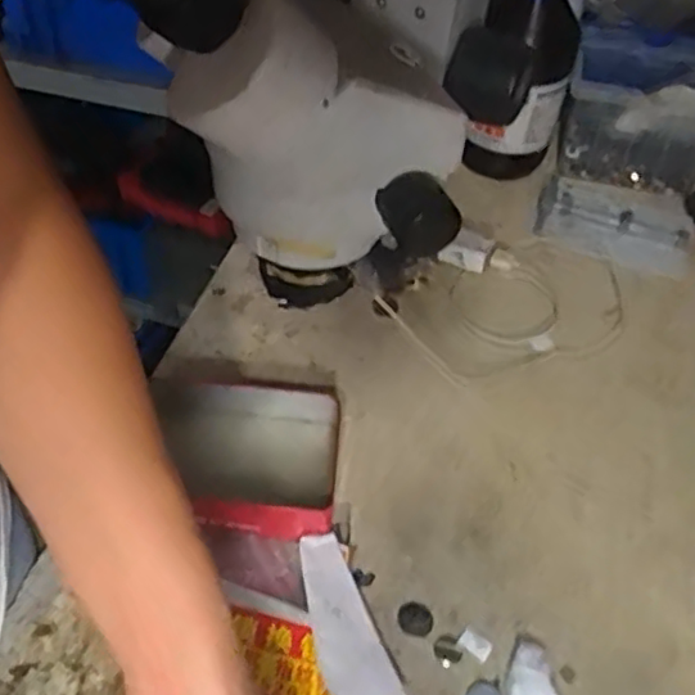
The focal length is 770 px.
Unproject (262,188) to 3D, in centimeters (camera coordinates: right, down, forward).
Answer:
(-3.9, -7.2, 34.1)

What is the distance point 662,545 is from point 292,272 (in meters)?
0.27

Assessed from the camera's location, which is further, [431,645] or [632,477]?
[632,477]

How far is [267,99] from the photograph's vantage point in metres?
0.30

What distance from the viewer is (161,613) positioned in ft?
0.91

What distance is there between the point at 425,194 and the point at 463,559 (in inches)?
8.68

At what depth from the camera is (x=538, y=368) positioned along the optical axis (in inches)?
21.75

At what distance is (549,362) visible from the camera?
554mm

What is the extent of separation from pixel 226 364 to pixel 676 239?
365mm

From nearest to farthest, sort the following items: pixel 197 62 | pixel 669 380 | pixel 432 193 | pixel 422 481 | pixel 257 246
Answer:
pixel 197 62, pixel 432 193, pixel 257 246, pixel 422 481, pixel 669 380

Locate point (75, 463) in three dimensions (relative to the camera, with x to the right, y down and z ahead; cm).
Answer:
(-10.3, 4.4, 28.3)

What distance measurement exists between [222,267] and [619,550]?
0.34 m

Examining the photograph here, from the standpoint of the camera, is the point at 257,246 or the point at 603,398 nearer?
the point at 257,246

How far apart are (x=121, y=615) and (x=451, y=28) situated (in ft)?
1.11

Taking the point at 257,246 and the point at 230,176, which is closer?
the point at 230,176

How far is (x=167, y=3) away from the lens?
0.28 metres

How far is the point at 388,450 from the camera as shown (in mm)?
503

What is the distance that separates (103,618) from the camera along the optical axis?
285mm

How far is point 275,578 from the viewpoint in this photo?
43.2 centimetres

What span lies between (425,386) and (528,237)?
0.565 ft

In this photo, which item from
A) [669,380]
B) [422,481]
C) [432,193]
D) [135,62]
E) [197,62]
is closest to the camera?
[197,62]

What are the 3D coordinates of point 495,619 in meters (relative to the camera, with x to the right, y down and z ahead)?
(0.077, 0.146, 0.432)

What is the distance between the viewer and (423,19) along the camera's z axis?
0.43m
